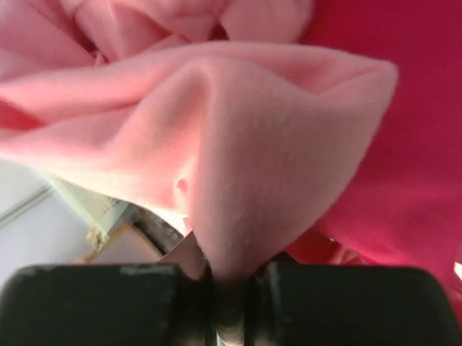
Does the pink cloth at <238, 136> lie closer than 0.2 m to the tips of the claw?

Yes

